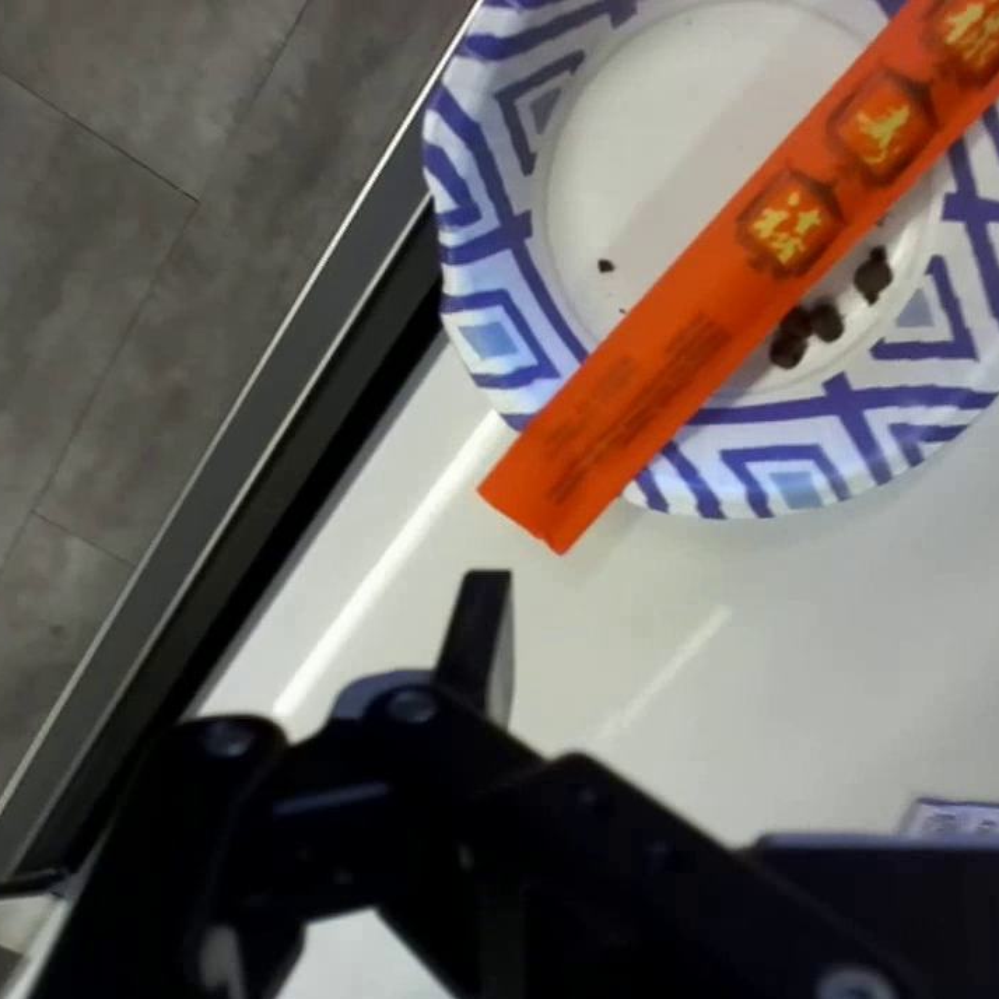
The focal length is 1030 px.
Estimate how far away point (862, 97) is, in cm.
21.9
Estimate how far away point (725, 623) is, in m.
0.328
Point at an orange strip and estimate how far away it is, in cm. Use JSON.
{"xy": [956, 46], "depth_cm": 21.3}
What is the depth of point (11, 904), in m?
0.395
